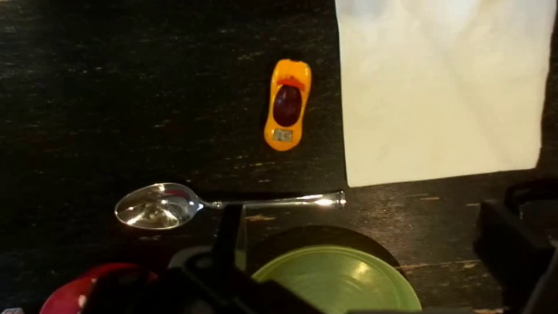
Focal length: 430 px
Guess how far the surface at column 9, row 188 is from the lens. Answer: 37.3 centimeters.
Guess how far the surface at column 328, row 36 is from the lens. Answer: 33.6 centimeters.
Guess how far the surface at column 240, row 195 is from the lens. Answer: 37.5 centimeters.
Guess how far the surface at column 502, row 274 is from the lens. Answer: 13.9 centimeters.
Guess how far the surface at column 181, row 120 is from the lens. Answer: 35.5 centimeters.
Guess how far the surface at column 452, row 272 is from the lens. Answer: 39.7 centimeters.
